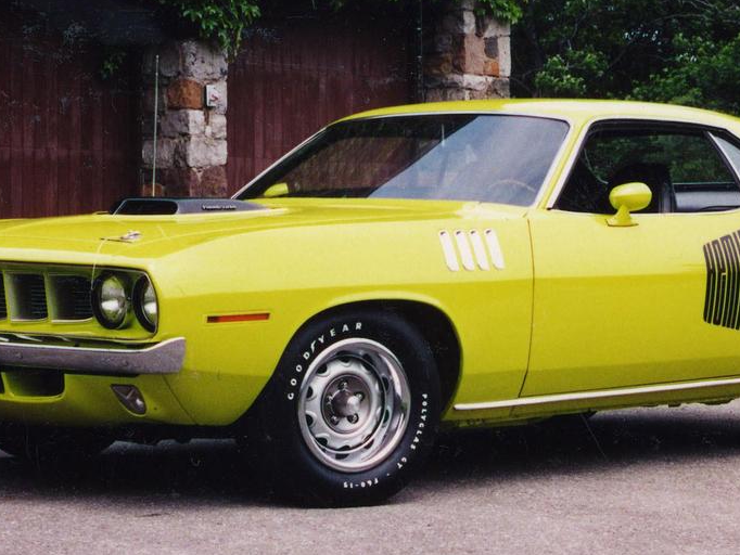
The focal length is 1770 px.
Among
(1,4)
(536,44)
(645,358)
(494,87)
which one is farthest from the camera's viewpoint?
(536,44)

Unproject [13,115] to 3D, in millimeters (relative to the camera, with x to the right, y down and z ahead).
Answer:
(-2497, -1138, 12493)

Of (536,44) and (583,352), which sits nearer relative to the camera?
(583,352)

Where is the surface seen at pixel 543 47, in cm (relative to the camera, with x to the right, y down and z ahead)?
(354, -472, 3609)

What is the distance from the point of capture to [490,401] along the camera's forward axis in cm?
685

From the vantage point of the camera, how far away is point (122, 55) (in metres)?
13.0

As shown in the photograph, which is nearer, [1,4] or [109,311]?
[109,311]

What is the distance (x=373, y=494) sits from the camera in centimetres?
645

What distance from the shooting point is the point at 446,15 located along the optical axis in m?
14.7

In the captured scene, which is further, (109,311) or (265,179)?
(265,179)

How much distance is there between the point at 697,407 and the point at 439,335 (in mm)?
4015

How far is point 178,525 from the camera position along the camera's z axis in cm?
607

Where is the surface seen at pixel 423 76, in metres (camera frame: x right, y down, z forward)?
(0.45, -1.69, 14.86)

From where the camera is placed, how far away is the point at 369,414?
6.46 meters

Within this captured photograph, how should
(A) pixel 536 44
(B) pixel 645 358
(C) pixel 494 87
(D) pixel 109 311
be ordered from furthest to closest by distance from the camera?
(A) pixel 536 44, (C) pixel 494 87, (B) pixel 645 358, (D) pixel 109 311

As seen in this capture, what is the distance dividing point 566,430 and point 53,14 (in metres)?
5.39

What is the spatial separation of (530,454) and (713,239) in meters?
1.38

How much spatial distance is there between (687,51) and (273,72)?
2229 cm

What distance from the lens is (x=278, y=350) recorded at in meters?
6.15

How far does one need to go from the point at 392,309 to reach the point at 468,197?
82 centimetres

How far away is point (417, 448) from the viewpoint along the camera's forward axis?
652cm

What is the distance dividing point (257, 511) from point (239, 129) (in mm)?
7783

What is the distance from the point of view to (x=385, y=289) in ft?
21.0
